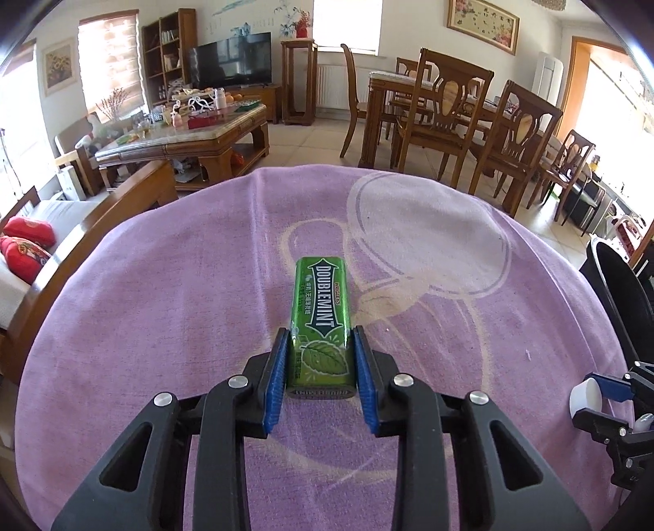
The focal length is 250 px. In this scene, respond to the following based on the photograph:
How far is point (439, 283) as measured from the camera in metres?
0.163

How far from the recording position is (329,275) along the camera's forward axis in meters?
0.137

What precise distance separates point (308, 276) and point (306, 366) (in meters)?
0.051

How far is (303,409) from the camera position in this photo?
10.9cm

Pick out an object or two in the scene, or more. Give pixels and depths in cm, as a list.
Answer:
- gum pack (323,322): 11.7 cm

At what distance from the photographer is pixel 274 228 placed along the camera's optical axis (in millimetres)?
189

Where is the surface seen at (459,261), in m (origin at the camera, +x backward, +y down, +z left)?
(-0.177, -0.010, -0.108)

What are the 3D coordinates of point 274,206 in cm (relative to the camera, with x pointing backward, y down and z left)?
(-20.3, -5.5, 3.9)

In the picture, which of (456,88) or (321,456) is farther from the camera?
(456,88)

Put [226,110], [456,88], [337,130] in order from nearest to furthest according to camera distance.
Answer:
[456,88]
[226,110]
[337,130]

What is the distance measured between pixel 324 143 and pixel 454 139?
1281 mm

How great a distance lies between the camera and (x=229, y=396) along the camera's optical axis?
7.0cm

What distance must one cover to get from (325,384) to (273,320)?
0.054 m

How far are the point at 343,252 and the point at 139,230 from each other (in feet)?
0.579

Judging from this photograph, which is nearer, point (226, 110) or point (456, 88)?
point (456, 88)

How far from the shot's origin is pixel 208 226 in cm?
18.4

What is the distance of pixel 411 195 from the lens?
0.727ft

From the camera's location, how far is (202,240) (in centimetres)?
17.5
